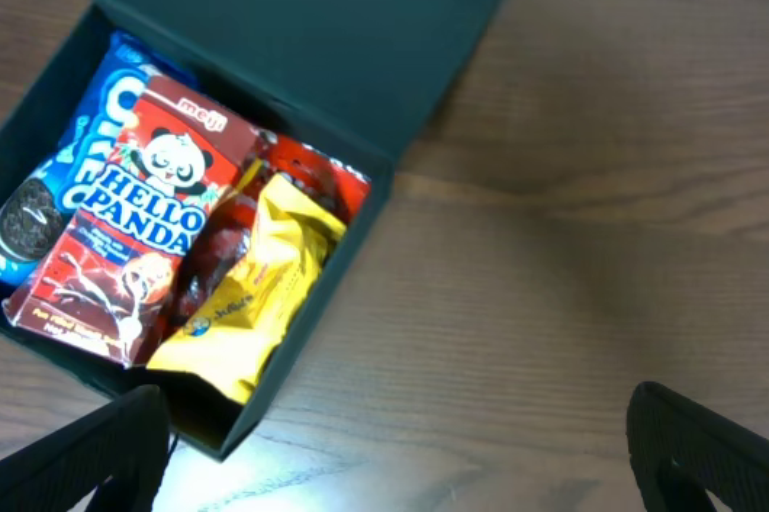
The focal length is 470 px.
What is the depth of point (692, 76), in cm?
36.5
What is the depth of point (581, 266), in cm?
33.8
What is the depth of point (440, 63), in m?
0.35
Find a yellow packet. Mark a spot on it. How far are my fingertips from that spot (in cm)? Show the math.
Where the fingertips would meet: pixel (389, 421), depth ≈ 9.5 cm
Yellow packet: pixel (218, 347), depth ≈ 24.2 cm
Forward = object depth − fingertip depth = 24.2 − 9.5 = 14.7 cm
Right of the fingertips ≈ -8.9 cm
Down from the fingertips ≈ 1.6 cm
Total distance = √(forward² + right² + down²) = √(14.7² + (-8.9)² + 1.6²) = 17.3 cm
